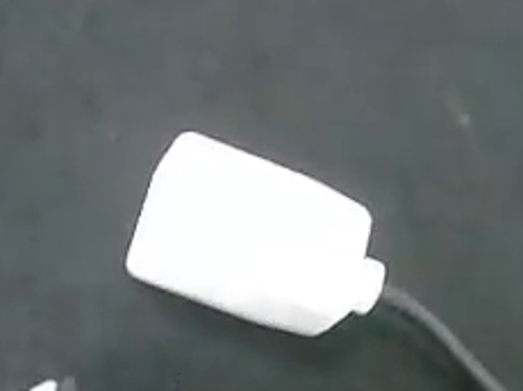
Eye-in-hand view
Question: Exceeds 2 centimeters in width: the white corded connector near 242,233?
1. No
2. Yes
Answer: 2.

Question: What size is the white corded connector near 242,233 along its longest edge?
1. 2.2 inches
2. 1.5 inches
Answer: 1.

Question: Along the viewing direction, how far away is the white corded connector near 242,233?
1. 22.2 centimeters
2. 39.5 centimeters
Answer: 1.

